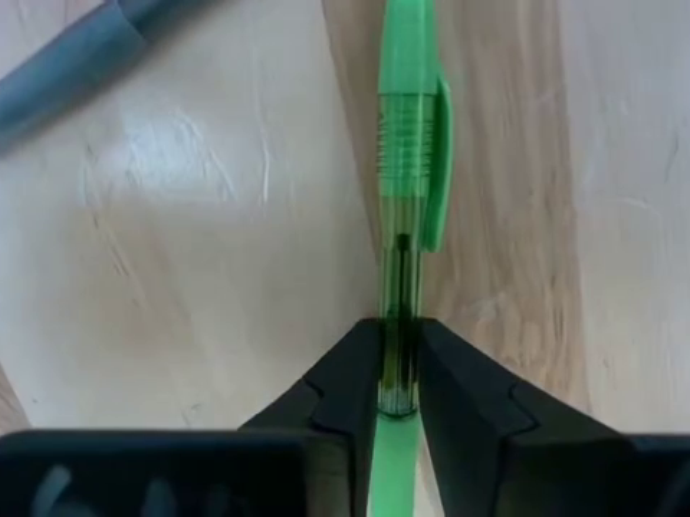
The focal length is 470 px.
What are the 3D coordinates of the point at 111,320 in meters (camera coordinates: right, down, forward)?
(-0.046, 0.012, 0.092)

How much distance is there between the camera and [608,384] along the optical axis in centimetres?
10.5

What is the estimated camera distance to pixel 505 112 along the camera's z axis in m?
0.08

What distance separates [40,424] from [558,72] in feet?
0.41

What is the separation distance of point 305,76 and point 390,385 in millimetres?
63

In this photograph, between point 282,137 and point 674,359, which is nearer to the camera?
point 282,137

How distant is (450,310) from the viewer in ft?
0.31

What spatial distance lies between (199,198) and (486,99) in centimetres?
5.4

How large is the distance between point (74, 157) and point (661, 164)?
10.7 cm

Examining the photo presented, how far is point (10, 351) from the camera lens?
0.09 meters

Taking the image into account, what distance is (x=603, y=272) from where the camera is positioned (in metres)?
0.09

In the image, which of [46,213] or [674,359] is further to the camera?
[674,359]

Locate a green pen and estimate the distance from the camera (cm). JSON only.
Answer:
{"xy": [407, 129], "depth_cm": 8.1}

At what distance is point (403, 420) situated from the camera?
3.96 inches

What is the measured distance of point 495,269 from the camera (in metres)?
0.09

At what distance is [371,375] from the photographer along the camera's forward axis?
0.08m

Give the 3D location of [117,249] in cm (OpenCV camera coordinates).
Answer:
(-4.2, -0.2, 8.7)
